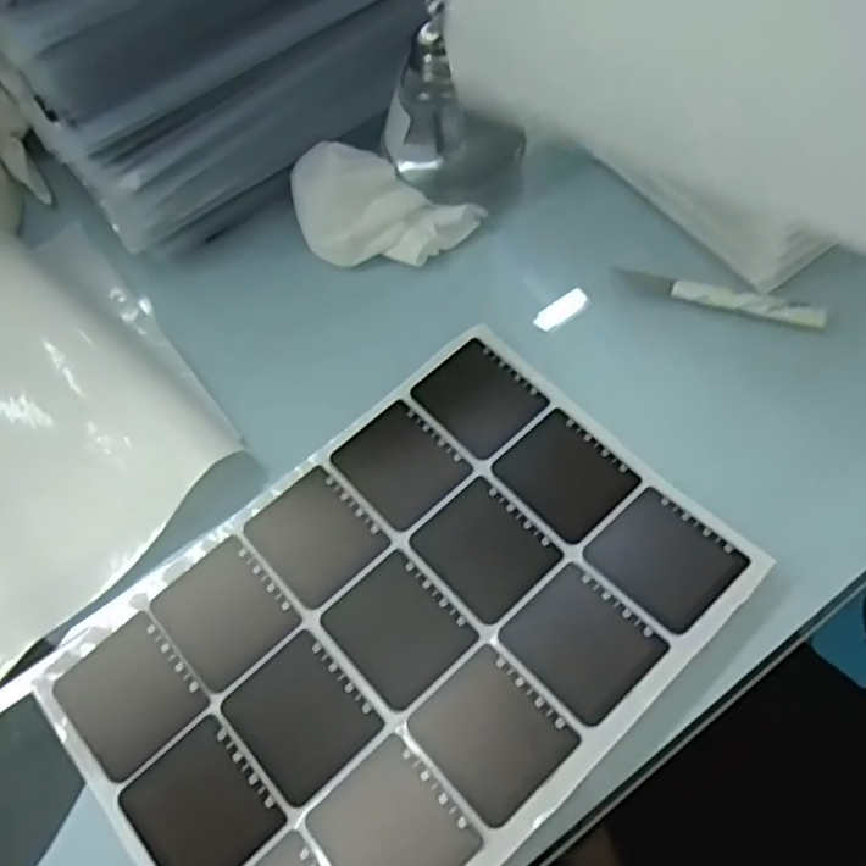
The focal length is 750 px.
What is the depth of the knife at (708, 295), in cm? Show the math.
Opposite edges: (616, 273), (827, 319)
Actual size across the view ≈ 11.3 cm
Size in pixels = √((827 − 616)² + (319 − 273)²) = 216 px
Distance from the camera = focal length × actual size / size in pixels = 750 × 11.3 / 216 = 39.2 cm
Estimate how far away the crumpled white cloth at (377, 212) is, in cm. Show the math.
Opposite edges: (295, 163), (457, 245)
Actual size across the view ≈ 10.0 cm
Size in pixels = √((457 − 295)² + (245 − 163)²) = 182 px
Distance from the camera = focal length × actual size / size in pixels = 750 × 10.0 / 182 = 41.2 cm
